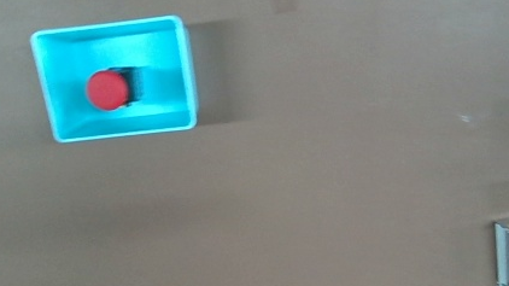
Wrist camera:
Question: If the image were rotated by four quarter turns, would the red button at (109, 89) sit on the left or right?
Options: right | left
Answer: left

Question: Which half of the picture (left or right) would you mask so that the cyan box at (64, 120) stays visible?
Options: right | left
Answer: right

Question: If we cropped this photo down to only its left half, would the cyan box at (64, 120) still be in it?
Options: yes | no
Answer: yes

